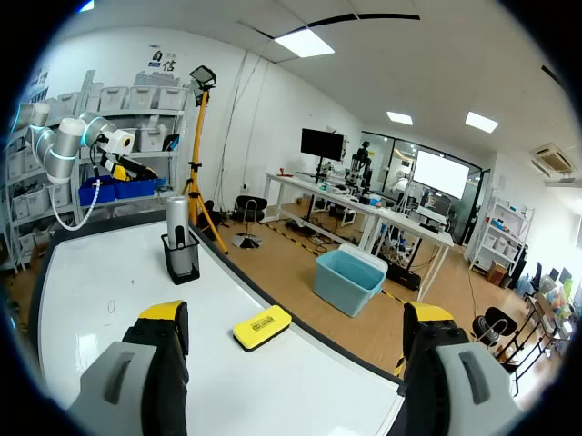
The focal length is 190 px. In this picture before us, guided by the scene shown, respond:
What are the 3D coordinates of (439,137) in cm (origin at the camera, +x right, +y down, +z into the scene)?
(381.9, -225.5, 365.2)

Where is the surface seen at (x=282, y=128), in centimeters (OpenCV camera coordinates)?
(-24.0, -167.9, 313.4)

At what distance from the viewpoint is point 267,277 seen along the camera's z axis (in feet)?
5.585

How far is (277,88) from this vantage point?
268.6 centimetres

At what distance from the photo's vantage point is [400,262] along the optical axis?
233.4 cm

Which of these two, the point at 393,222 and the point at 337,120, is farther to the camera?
the point at 337,120

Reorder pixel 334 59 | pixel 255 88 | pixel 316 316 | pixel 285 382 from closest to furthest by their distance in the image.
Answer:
pixel 285 382 < pixel 316 316 < pixel 334 59 < pixel 255 88

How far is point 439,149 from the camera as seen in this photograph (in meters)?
3.961

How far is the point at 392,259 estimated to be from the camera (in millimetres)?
2404

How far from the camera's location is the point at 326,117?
392.4 cm

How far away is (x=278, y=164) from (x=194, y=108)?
6.162ft

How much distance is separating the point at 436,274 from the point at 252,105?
3.775 meters

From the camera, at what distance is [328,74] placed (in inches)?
101.42

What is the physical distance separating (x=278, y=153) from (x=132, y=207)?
8.427 feet

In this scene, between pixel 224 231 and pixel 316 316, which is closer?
pixel 316 316

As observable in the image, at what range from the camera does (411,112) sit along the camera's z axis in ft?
9.948

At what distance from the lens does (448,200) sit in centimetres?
157.2

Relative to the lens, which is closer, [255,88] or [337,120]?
[255,88]

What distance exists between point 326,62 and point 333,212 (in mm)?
2858

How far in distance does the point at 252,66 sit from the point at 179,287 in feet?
10.239

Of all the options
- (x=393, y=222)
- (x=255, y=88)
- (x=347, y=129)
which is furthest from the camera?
(x=347, y=129)

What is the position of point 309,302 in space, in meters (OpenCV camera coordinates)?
(0.115, 0.660, 1.493)

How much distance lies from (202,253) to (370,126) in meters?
6.166
